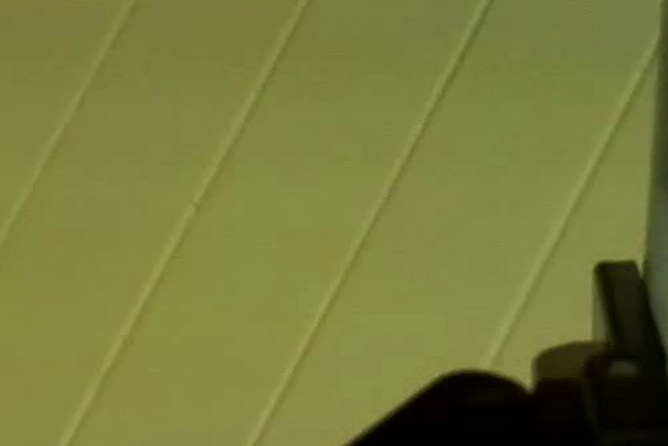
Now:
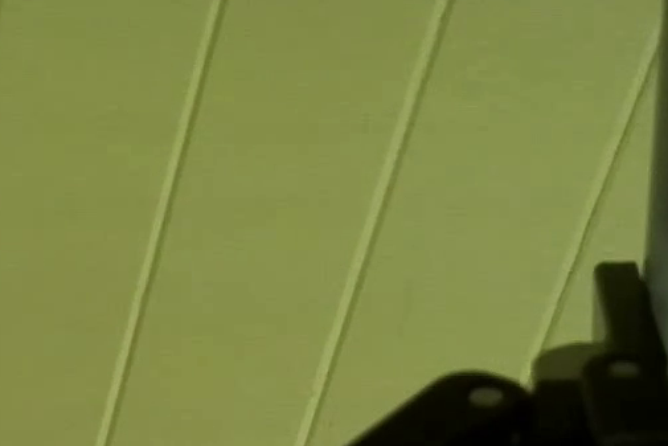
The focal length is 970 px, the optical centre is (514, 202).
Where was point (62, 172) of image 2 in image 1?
[216, 346]
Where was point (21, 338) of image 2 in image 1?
out of view
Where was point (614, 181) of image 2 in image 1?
out of view
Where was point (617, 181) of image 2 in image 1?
out of view
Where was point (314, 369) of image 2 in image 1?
out of view
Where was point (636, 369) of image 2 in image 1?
on the gripper
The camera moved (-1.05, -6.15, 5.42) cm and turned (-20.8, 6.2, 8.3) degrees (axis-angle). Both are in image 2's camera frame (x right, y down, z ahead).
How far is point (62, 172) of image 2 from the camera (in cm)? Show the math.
Same point in image 1: (216, 346)
Lens distortion: small
With the camera's turn undone = (216, 346) rotated by (20.8, -6.2, -8.3) degrees = (94, 41)
Shift in y = 41 - 172 = -131 px
Pixels from centre = 41 - 202 = -161 px
Depth = (focal length × move down - pixels from centre × move ahead) / shift = (970 × (-6.15) - (-161) × 5.42) / (-131) = (-5965.5 - (-872.62)) / (-131) = -5092.88 / (-131) = 38.9 cm
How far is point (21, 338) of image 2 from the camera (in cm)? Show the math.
Same point in image 1: out of view, so can't triangulate
Depth ≈ 41.0 cm
